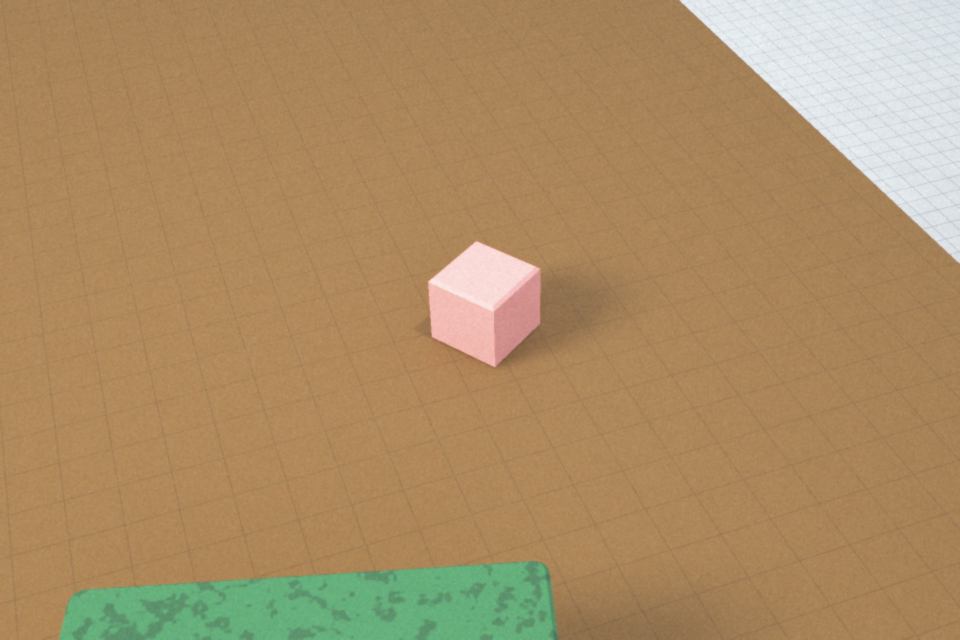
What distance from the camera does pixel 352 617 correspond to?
10.20 inches

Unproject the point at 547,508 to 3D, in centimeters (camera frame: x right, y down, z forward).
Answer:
(1.8, 5.0, 32.4)

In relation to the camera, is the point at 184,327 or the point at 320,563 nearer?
the point at 320,563

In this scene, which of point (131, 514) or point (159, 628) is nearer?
point (159, 628)

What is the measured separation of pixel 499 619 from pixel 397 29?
1.096 ft

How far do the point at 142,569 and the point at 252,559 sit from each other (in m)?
0.028

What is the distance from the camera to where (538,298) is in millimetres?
371

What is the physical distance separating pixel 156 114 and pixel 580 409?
23.0 centimetres

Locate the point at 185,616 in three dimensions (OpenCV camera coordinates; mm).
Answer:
(-63, 64, 260)

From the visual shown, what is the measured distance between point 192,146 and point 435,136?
0.304 feet

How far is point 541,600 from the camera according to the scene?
0.261 metres

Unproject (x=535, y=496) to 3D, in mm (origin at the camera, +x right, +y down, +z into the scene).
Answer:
(15, 48, 328)

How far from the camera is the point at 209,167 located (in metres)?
0.452

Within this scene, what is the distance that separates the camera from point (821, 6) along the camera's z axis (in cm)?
249.9

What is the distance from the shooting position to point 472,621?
0.257m

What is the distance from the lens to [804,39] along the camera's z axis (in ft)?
7.862

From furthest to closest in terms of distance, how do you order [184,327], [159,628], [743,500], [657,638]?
[184,327]
[743,500]
[657,638]
[159,628]

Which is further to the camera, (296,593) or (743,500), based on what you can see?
(743,500)

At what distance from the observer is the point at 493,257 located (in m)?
0.368

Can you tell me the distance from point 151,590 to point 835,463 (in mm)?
184

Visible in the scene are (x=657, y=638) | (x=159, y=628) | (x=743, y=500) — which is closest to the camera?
(x=159, y=628)

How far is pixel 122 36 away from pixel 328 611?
35.1cm

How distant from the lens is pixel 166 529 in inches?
12.68
